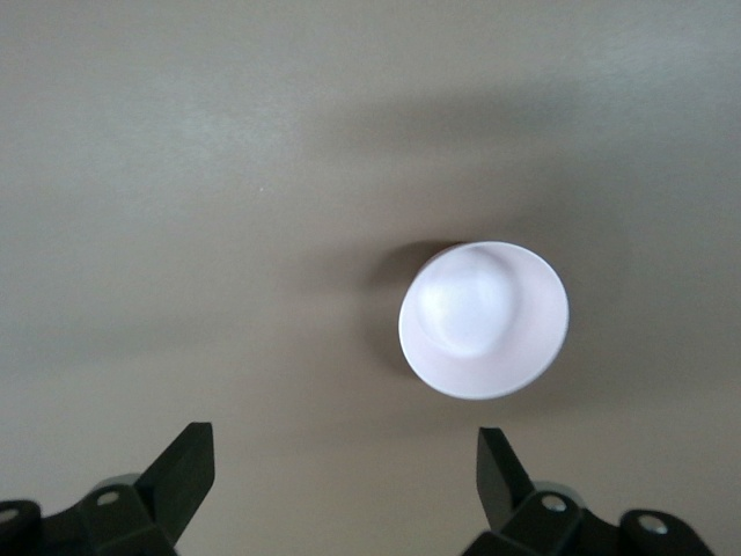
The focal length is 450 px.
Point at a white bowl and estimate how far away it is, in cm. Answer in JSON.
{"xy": [484, 309], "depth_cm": 35.6}
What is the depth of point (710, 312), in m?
0.368
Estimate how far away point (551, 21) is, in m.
0.295
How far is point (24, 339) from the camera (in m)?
0.348
